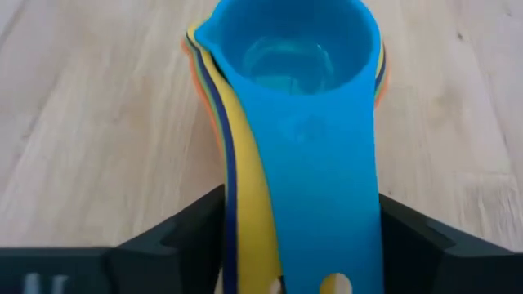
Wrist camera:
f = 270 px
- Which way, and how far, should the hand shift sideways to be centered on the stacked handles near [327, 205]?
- Right by 0.8 cm
